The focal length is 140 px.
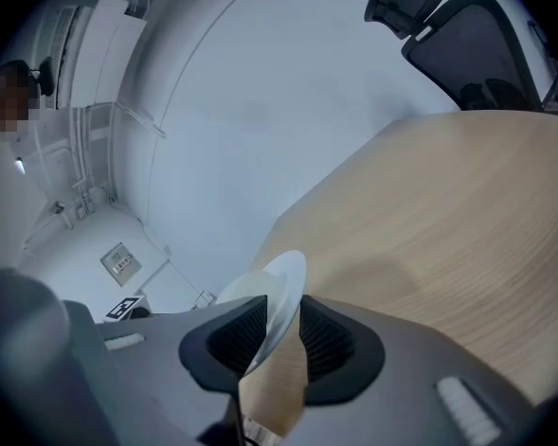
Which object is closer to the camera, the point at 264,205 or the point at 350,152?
the point at 350,152

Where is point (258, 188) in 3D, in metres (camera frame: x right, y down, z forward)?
(-0.140, -0.229, 0.947)

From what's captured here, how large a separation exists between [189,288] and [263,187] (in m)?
2.261

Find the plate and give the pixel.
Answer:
[281, 276]

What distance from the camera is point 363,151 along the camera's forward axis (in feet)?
1.983

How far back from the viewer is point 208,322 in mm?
62

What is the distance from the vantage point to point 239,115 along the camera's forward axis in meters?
0.744

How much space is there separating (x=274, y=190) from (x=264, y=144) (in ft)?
0.953

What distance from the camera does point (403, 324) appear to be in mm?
50

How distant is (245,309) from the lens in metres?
0.084

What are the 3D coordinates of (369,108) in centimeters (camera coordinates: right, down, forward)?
(44.4, -57.7, 53.0)

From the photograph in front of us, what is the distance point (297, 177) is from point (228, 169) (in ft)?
1.577

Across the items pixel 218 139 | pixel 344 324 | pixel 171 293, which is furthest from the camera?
pixel 171 293

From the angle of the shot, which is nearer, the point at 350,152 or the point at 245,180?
the point at 350,152

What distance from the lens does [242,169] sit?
2.998 ft

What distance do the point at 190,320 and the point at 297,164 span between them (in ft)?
2.767

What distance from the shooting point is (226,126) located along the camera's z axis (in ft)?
2.621

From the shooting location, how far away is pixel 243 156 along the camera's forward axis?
0.867m
